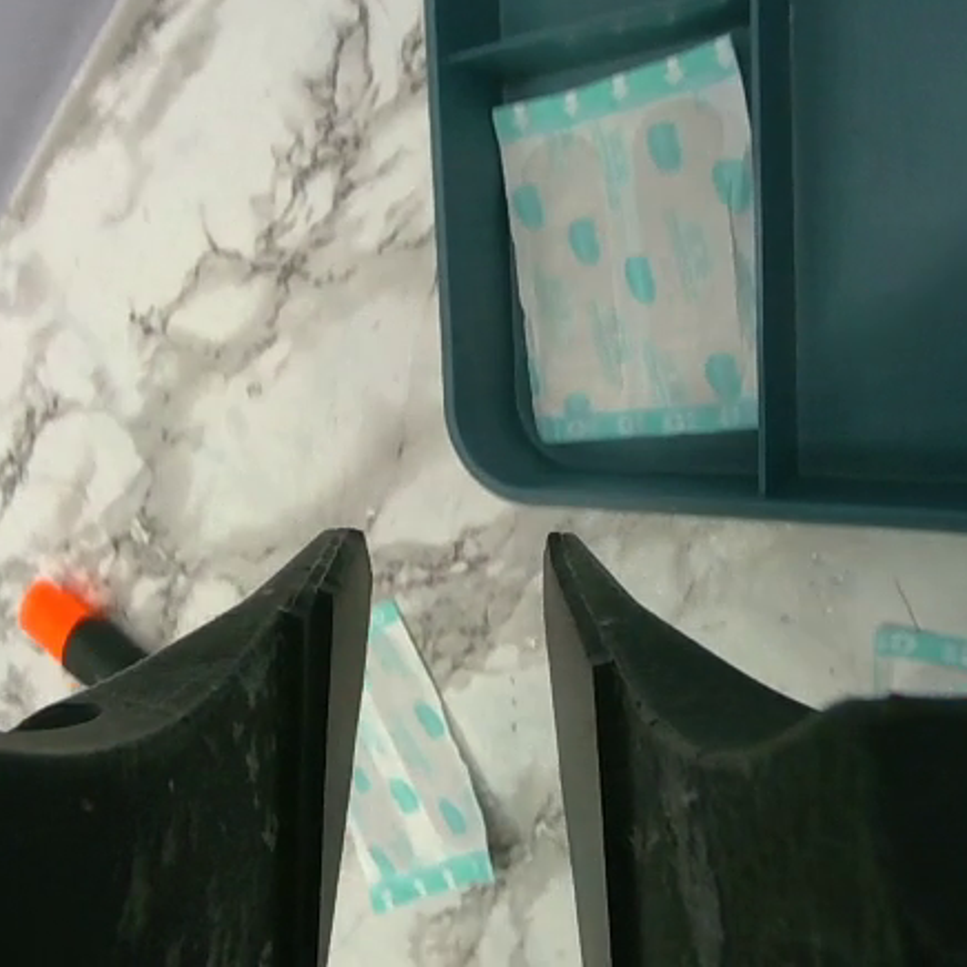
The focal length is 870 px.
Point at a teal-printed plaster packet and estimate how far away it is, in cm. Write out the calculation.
Pixel: (628, 185)
Edges: (615, 75), (664, 433)
Apparent size = sqrt((664 - 615)^2 + (433 - 75)^2) = 361 px
Physical size: about 8.8 cm
Distance = focal length * physical size / apparent size = 870 * 8.8 / 361 = 21.2 cm
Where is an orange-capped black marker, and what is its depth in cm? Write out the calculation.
Pixel: (63, 622)
Edges: (56, 654), (97, 611)
Apparent size = sqrt((97 - 56)^2 + (654 - 611)^2) = 59 px
Physical size: about 2.4 cm
Distance = focal length * physical size / apparent size = 870 * 2.4 / 59 = 35.4 cm
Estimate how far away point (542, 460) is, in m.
0.23
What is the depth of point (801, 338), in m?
0.20
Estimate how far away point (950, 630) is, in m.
0.19
